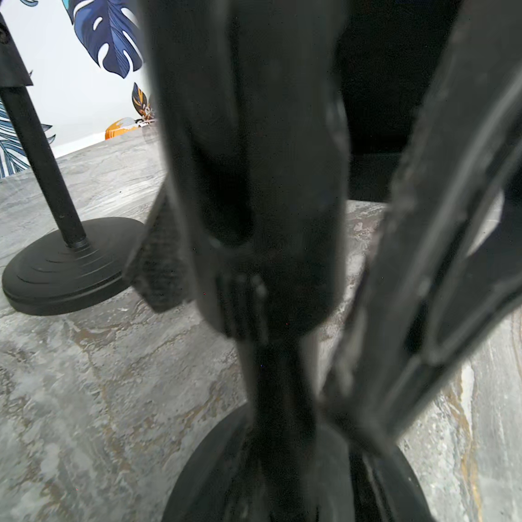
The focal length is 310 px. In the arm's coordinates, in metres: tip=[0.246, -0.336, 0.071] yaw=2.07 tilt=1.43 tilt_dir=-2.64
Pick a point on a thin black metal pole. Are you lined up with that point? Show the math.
Thin black metal pole: at (15, 96)
Going straight down, the gripper lands at: (310, 514)
Gap right in the image ≈ -0.191 m
Gap up in the image ≈ 0.176 m
Image right, in the arm's axes = (cos(yaw), sin(yaw)) = (cos(2.07), sin(2.07)) = (-0.479, 0.878)
Image up, in the arm's axes = (-sin(yaw), cos(yaw)) = (-0.878, -0.479)
Move = gap right · image right + gap up · image up = -0.191 · (-0.479, 0.878) + 0.176 · (-0.878, -0.479) = (-0.063, -0.252) m
Goal = tip + move = (0.246, -0.336) + (-0.063, -0.252) = (0.183, -0.588) m
Distance to move = √((-0.063)² + (-0.252)²) = 0.260 m
Lined up (within 0.02 m)? 0.260 ≥ 0.02, so no
